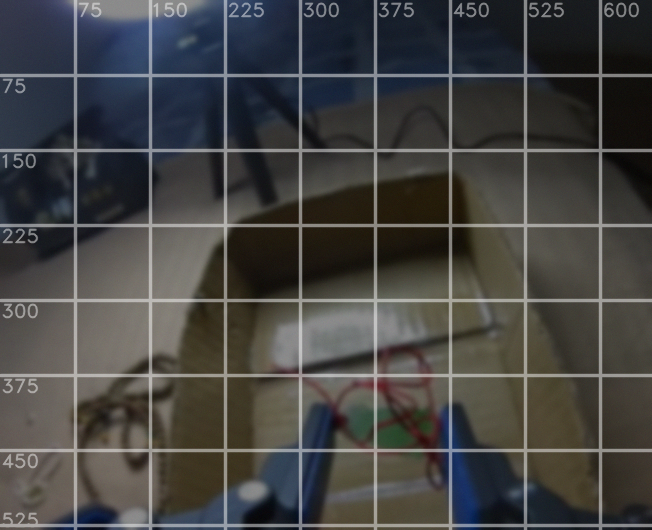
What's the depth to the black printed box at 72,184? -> 44.8 cm
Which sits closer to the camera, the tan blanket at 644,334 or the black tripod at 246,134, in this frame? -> the tan blanket
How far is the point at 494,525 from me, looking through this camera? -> 6.2 cm
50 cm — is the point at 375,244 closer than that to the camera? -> yes
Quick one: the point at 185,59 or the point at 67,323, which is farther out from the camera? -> the point at 185,59
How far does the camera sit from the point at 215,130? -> 37.5 cm
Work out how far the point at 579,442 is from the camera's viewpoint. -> 11.7 cm
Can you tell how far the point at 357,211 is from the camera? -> 26.1 cm
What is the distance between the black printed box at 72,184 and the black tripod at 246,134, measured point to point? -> 29.0 cm
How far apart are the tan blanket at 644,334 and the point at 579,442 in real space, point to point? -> 12.5 cm
